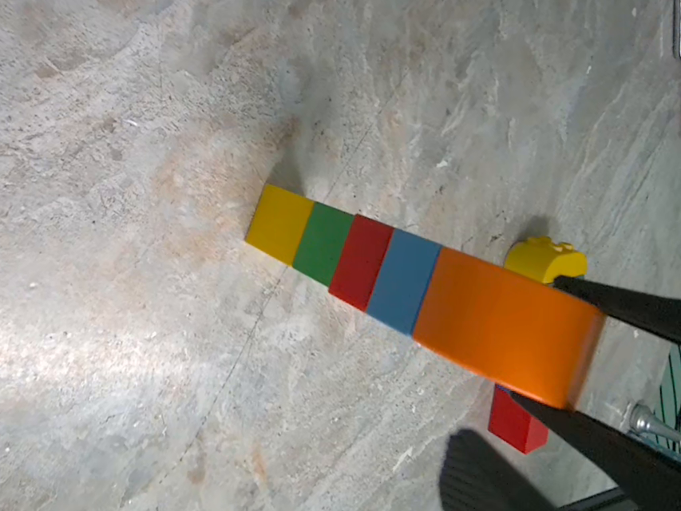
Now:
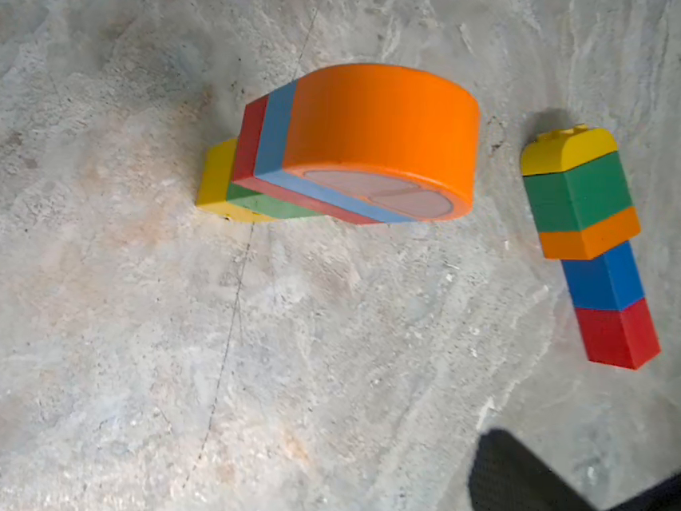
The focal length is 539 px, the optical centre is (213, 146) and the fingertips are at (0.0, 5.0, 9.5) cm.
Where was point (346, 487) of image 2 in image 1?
[284, 501]
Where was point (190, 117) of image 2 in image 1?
[270, 146]
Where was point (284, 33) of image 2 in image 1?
[375, 85]
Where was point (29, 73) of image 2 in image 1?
[141, 59]
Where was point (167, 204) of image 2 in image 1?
[224, 225]
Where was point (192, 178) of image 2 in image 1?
[253, 206]
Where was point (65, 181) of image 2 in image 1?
[142, 181]
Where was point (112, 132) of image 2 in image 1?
[198, 142]
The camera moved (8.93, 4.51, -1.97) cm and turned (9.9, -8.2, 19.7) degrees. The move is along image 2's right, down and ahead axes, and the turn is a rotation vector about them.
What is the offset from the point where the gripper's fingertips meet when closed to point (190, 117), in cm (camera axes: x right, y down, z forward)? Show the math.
Same point in image 1: (270, 146)
Lens distortion: small
Corrected for the turn = (270, 146) rotated by (-9.9, 8.2, -19.7) degrees = (362, 206)
Parallax in x = 362 − 190 = 172 px
Pixels from centre = 362 − 213 = 149 px
Depth = (focal length × move right − pixels from centre × move ahead) ÷ parallax = (539 × 8.93 − 149 × (-1.97)) ÷ 172 = (4813.27 − (-293.53)) ÷ 172 = 5106.8 ÷ 172 = 29.7 cm
Right of the camera = (x − centre x) × depth ÷ focal length = (190 − 213) × 29.7 ÷ 539 = -1.3 cm
Down from the camera = (y − centre y) × depth ÷ focal length = (117 − 146) × 29.7 ÷ 539 = -1.6 cm
Offset = (right, down, depth) − fingertips = (-1.3, -1.6, 29.7) − (0.0, 5.0, 9.5) = (-1.3, -6.6, 20.2) cm
Between the fingers? no
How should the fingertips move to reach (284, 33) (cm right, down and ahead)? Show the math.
Same point in image 1: (375, 85)
Lens distortion: small
Corrected for the turn = (375, 85) rotated by (-9.9, 8.2, -19.7) degrees = (443, 109)
Parallax in x = 443 − 284 = 159 px
Pixels from centre = 443 − 213 = 230 px
Depth = (focal length × move right − pixels from centre × move ahead) ÷ parallax = (539 × 8.93 − 230 × (-1.97)) ÷ 159 = (4813.27 − (-453.1)) ÷ 159 = 5266.37 ÷ 159 = 33.1 cm
Right of the camera ≈ 4.4 cm
Down from the camera ≈ -6.5 cm
Offset = (right, down, depth) − fingertips = (4.4, -6.5, 33.1) − (0.0, 5.0, 9.5) = (4.4, -11.5, 23.6) cm
Between the fingers? no
